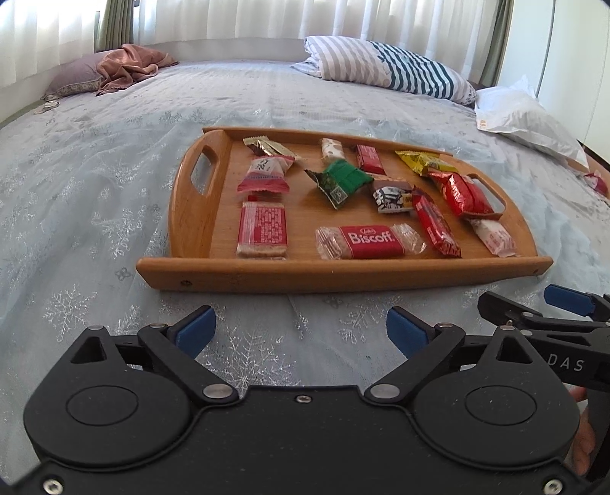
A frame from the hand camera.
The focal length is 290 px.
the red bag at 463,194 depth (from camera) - 260 mm
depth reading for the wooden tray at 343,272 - 172 mm
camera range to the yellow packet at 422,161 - 324 mm
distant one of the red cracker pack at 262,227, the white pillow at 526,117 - the white pillow
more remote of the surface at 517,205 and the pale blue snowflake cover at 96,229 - the surface at 517,205
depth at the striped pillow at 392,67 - 1027 mm
